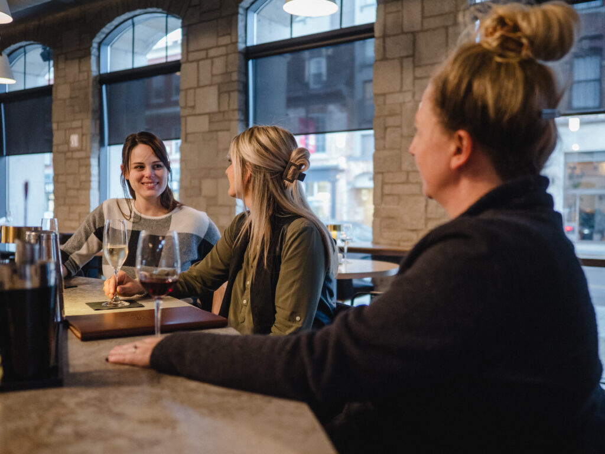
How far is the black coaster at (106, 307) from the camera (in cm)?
149.0
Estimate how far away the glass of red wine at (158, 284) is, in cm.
101.0
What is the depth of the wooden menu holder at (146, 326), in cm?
122.6
